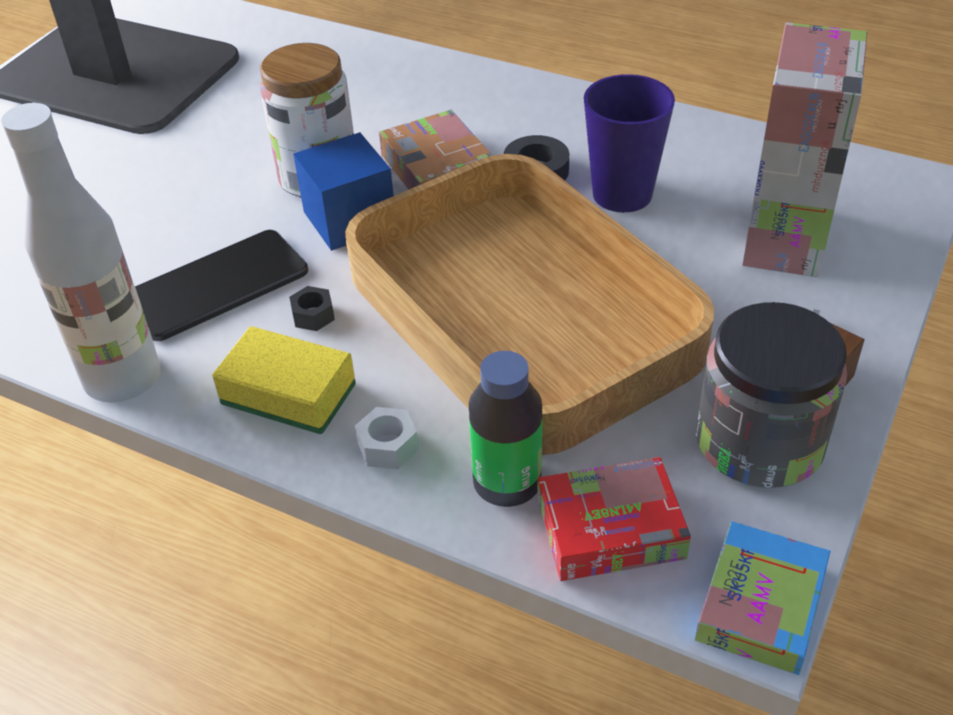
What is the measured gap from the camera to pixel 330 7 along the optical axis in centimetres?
267.5

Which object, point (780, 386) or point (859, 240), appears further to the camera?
point (859, 240)

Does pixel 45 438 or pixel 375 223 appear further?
pixel 45 438

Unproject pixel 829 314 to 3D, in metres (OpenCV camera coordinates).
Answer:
(0.277, -0.033, 0.889)

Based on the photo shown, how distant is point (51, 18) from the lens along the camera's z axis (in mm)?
2685

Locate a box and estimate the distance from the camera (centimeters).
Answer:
(612, 519), 72.5 centimeters

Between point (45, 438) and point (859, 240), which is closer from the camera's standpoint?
point (859, 240)

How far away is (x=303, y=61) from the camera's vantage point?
955 mm

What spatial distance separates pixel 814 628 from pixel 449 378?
12.10 inches

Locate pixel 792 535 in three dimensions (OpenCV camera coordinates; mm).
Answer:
(208, 116, 744)

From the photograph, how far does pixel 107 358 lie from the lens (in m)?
0.819

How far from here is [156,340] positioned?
892 mm

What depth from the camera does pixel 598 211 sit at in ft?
3.024

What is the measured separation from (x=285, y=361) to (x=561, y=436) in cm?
20.9

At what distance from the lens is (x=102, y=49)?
1121 mm

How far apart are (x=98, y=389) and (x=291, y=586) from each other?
29.78 inches

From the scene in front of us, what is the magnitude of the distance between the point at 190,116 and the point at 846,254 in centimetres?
63.5

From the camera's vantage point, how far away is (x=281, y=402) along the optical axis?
81.0 centimetres
